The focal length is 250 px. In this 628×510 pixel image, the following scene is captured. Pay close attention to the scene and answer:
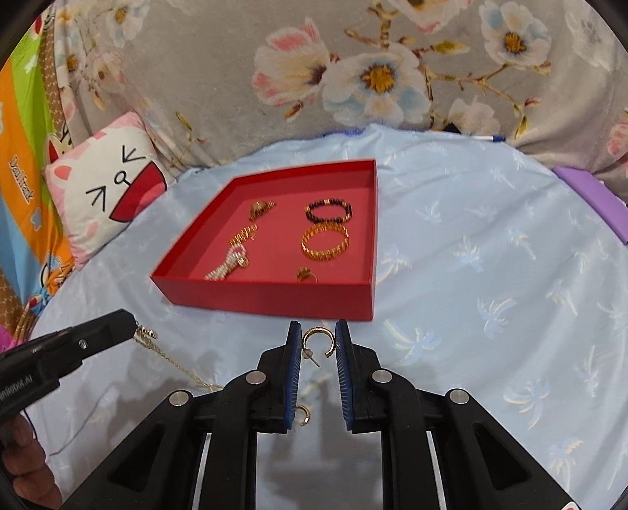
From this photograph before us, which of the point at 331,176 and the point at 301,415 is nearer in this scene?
the point at 301,415

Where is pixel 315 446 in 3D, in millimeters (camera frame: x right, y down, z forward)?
(0, 131, 137)

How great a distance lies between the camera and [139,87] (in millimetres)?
441

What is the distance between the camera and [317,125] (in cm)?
52.4

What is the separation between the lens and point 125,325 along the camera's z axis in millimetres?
114

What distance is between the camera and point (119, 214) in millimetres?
490

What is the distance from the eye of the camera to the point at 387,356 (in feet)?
0.590

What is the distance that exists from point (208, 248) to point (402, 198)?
28.6 centimetres

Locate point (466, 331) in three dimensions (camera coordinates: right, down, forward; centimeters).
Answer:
(12.7, 6.3, 17.7)

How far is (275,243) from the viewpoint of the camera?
0.321 meters

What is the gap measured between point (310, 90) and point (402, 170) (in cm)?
26.8

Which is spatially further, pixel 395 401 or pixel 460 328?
pixel 460 328

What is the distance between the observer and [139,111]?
0.531 meters

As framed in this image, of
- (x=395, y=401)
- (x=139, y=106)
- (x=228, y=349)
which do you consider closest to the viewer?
(x=395, y=401)

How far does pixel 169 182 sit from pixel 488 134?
80.7 cm

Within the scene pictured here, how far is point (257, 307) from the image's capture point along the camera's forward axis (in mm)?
227

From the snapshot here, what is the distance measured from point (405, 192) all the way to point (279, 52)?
37.6 centimetres

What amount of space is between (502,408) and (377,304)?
0.143m

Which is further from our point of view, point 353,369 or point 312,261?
point 312,261

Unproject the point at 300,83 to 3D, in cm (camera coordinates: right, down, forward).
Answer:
(-2.9, -35.9, 43.9)

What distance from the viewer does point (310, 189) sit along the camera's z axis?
399 millimetres

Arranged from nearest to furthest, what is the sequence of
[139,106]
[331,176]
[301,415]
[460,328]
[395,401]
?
[395,401] → [301,415] → [460,328] → [331,176] → [139,106]

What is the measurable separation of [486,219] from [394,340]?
0.216 m
